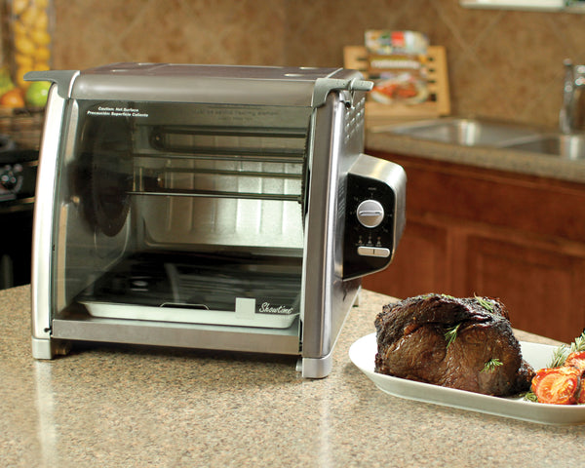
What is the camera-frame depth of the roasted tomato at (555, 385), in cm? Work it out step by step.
Edges: (531, 384), (580, 384)
True span across the line of sight ~ 5.4 cm
Span in the image = 580 - 531 = 49 px
Focal length ~ 760 px
Distance from the camera = focal length * true span / span in the image = 760 * 5.4 / 49 = 83.8 cm
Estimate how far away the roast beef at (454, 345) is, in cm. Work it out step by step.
Edges: (377, 347), (534, 370)
True span across the line of sight ~ 18.0 cm
Span in the image = sqrt((534 - 377)**2 + (370 - 347)**2) = 159 px
Distance from the camera = focal length * true span / span in the image = 760 * 18.0 / 159 = 86.0 cm
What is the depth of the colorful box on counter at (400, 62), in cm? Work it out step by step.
Edges: (396, 31), (396, 103)
True span across the line of sight ~ 25.9 cm
Span in the image = 103 - 31 = 72 px
Distance from the camera = focal length * true span / span in the image = 760 * 25.9 / 72 = 273.4 cm
